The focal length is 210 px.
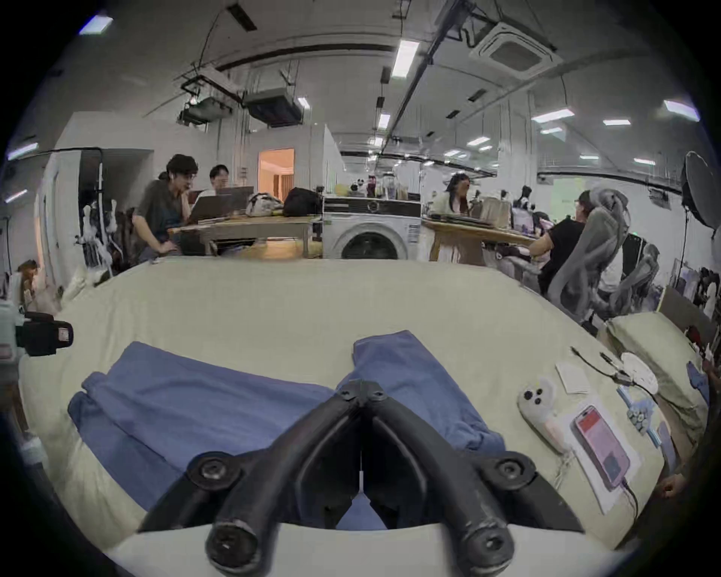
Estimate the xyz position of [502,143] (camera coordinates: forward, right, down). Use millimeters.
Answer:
(4335, 4115, -4221)

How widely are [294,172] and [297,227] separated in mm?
5197

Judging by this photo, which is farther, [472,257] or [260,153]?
[260,153]

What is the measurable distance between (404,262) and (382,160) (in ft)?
24.543

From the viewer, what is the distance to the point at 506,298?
624 millimetres

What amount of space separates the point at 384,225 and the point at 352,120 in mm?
7394

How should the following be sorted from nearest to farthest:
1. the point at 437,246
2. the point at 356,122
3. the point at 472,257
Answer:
1. the point at 437,246
2. the point at 472,257
3. the point at 356,122

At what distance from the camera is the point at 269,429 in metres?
0.213

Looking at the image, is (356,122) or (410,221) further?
(356,122)

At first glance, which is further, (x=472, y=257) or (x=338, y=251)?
(x=472, y=257)

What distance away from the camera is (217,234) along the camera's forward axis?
1.075m

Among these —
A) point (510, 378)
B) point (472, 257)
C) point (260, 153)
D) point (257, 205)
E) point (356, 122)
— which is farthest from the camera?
point (356, 122)

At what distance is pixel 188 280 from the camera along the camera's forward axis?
2.046 ft

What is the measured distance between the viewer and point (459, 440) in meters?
0.192

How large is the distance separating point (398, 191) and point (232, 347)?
4.125ft

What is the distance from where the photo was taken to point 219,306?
0.479 meters

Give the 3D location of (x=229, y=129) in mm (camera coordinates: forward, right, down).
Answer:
(3943, -3507, -4282)

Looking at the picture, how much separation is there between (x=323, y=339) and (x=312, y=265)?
50.2 centimetres

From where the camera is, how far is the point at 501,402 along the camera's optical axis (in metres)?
0.252

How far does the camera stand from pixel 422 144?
658.1cm

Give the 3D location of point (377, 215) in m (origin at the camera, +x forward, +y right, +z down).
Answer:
(1.174, 0.096, -0.422)

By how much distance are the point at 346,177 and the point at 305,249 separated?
681.3cm

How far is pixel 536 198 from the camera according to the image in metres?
4.414
